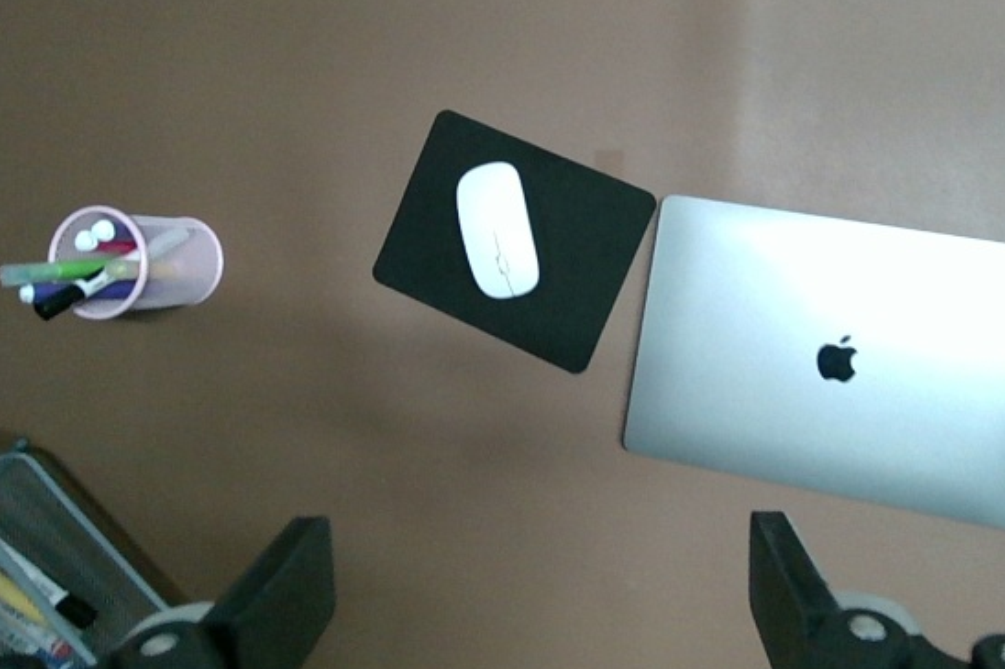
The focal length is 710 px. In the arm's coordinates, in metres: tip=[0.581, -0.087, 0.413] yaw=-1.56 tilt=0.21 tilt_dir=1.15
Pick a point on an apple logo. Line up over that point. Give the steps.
Apple logo: at (833, 361)
Spot straight below the gripper: (673, 336)
Offset right in the image ~ 0.122 m
Offset up in the image ~ -0.019 m
Image right, in the arm's axes = (cos(yaw), sin(yaw)) = (cos(-1.56), sin(-1.56)) = (0.011, -1.000)
Image up, in the arm's axes = (-sin(yaw), cos(yaw)) = (1.000, 0.011)
Move = offset right * image right + offset up * image up = 0.122 * (0.011, -1.000) + (-0.019) * (1.000, 0.011) = (-0.018, -0.122) m
Goal = tip + move = (0.581, -0.087) + (-0.018, -0.122) = (0.563, -0.209) m
Length of the move = sqrt((-0.018)**2 + (-0.122)**2) = 0.123 m
Lined up before moving (within 0.02 m)? 0.123 >= 0.02, so no
